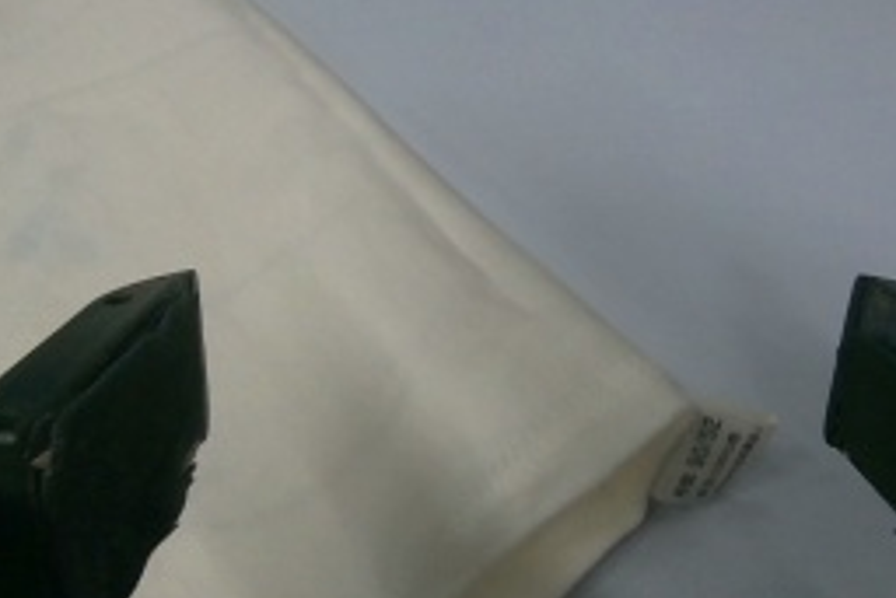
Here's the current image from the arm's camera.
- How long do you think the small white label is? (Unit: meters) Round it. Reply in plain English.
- It comes to about 0.02 m.
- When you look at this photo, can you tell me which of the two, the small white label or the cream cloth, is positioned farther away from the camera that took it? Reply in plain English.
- Probably the cream cloth.
